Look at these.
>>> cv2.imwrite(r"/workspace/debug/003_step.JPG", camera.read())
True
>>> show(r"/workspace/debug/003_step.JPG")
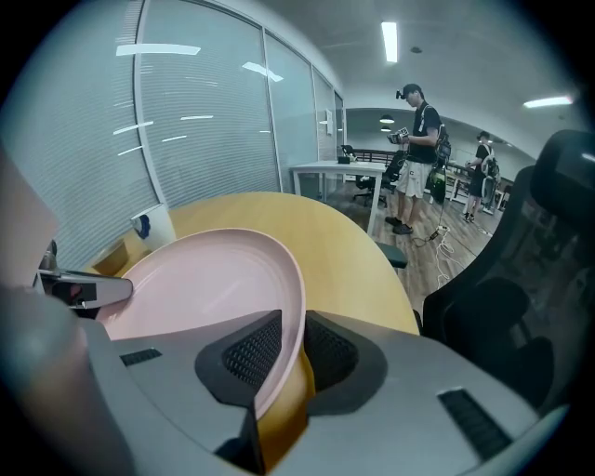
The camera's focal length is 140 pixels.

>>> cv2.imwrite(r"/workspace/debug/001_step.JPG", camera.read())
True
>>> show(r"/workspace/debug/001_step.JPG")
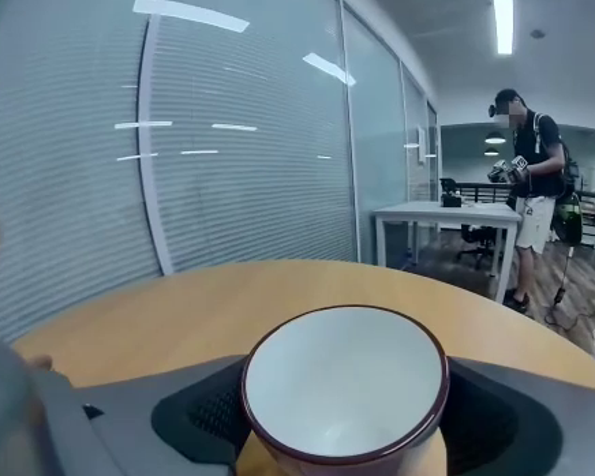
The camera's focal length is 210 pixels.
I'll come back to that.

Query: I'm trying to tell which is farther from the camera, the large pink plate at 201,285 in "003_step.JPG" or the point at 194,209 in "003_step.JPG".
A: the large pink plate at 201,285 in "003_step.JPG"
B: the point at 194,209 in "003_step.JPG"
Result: B
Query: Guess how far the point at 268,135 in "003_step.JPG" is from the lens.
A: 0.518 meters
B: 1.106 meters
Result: B
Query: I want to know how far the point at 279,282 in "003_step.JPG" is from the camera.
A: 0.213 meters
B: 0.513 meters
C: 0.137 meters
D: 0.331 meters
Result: C
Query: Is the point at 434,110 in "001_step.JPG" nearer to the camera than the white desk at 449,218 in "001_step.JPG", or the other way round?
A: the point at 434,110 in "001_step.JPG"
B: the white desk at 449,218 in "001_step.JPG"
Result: B
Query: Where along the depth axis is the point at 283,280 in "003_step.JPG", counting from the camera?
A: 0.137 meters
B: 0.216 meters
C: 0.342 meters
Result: A
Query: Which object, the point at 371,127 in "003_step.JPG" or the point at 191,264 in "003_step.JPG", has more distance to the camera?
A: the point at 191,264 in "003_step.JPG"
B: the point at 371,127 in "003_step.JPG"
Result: B
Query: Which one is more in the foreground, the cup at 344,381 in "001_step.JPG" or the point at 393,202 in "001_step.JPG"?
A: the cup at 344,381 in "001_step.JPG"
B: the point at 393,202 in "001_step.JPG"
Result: A
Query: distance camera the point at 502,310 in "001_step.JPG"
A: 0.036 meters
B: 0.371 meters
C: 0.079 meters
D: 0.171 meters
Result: D
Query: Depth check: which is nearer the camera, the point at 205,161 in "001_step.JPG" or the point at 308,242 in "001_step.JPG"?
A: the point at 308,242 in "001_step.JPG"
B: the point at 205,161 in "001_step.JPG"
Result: B
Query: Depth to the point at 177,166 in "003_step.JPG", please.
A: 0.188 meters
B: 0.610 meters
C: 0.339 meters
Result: B
